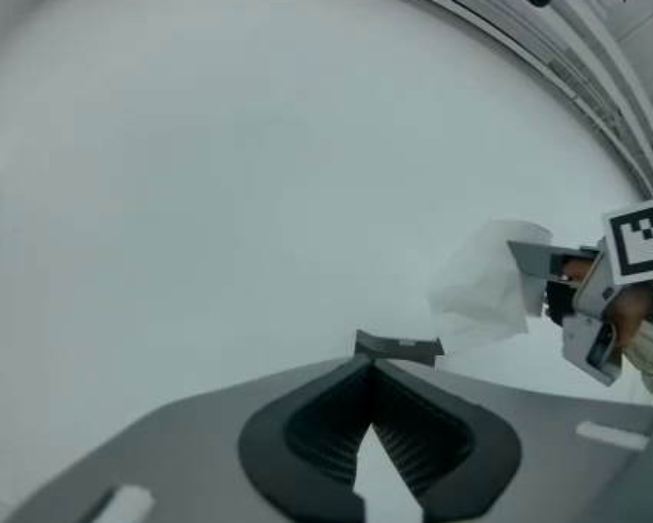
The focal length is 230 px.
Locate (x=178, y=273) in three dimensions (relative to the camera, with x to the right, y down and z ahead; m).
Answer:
(-0.248, 0.021, 0.370)

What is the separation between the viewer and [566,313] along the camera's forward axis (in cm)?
16.6

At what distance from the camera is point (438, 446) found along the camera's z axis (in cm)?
6.0

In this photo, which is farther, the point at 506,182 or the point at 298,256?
the point at 506,182

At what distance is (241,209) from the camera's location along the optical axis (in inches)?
15.90

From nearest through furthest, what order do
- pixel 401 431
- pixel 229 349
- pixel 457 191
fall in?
1. pixel 401 431
2. pixel 229 349
3. pixel 457 191

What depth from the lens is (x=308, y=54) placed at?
0.506 m

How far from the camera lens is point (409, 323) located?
409 millimetres

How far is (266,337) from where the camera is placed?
374 millimetres

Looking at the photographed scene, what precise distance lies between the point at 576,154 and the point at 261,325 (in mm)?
1391

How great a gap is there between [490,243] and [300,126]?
43.1 cm

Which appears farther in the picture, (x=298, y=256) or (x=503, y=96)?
(x=503, y=96)

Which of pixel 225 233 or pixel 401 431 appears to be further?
pixel 225 233

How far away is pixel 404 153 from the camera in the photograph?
1.576 ft

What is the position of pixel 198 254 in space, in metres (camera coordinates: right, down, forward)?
(-0.216, -0.010, 0.380)

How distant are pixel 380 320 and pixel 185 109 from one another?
1.952 feet

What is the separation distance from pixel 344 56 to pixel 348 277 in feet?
2.044

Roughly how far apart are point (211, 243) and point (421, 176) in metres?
0.451

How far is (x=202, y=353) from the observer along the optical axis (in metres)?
0.354

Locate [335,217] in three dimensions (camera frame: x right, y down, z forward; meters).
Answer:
(0.016, -0.081, 0.426)

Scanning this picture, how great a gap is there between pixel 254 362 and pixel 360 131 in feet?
1.657

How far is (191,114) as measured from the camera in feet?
1.391

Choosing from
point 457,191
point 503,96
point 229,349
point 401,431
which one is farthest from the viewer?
point 503,96
